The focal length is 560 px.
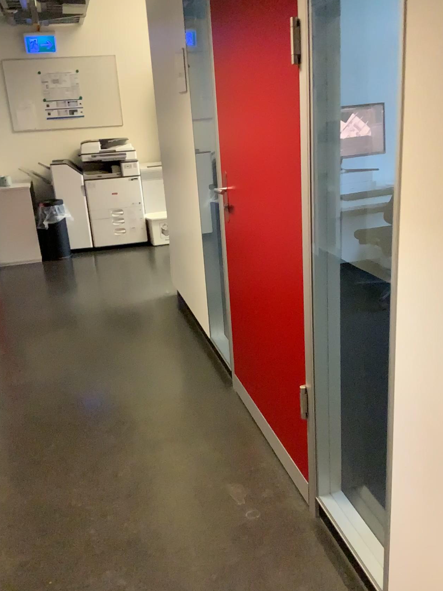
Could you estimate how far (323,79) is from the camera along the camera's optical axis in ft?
4.94

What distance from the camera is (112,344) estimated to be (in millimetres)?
3536

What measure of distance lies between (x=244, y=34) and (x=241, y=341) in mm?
1320

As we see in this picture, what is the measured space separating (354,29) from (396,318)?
2.64 feet

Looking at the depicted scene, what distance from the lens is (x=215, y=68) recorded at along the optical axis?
229cm

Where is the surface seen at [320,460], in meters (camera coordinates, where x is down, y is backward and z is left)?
(0.56, -1.90, -0.34)

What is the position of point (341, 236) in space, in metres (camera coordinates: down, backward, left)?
(-0.18, -1.67, -0.36)

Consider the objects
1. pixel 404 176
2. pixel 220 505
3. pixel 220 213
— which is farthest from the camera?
pixel 220 213

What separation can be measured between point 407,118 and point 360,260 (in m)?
0.67

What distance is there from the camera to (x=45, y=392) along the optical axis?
2989 mm

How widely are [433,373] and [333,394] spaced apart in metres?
0.69

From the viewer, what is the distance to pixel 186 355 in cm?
333

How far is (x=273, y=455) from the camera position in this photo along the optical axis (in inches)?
92.5

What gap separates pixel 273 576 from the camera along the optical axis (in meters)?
1.74

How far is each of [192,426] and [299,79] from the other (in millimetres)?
1645

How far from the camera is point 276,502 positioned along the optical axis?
207 cm

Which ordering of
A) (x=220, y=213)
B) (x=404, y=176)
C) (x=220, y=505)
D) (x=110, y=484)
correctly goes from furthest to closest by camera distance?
(x=220, y=213) > (x=110, y=484) > (x=220, y=505) > (x=404, y=176)

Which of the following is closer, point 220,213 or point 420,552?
point 420,552

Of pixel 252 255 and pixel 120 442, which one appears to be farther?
pixel 120 442

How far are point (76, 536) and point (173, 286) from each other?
104 inches

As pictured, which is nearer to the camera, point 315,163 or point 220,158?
point 315,163

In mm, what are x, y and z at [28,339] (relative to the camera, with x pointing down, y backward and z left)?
(289, -3695, 1269)

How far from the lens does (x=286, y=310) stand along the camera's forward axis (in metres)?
2.00
